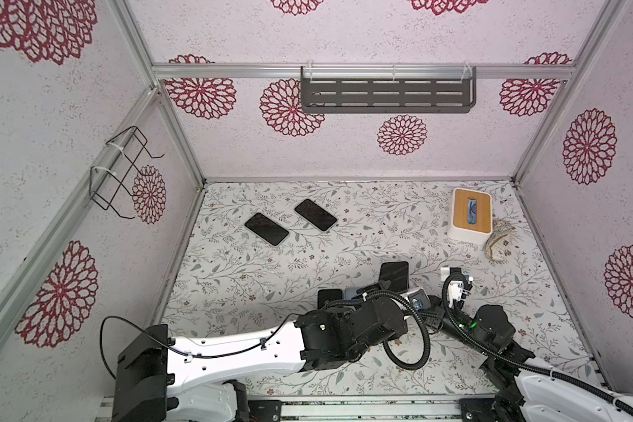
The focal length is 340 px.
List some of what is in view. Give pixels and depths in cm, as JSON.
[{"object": "white wooden-top tissue box", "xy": [470, 212], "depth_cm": 110.7}]
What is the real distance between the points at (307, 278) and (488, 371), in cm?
52.7
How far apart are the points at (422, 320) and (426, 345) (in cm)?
23.2
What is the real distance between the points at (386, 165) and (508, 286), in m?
0.575
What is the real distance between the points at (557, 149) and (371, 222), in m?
0.637
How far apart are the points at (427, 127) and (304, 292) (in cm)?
66.8
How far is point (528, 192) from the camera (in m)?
1.242
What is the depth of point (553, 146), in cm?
109.9
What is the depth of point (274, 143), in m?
1.153
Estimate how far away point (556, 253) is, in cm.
108.6
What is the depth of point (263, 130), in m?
1.113
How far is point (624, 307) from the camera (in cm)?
82.6
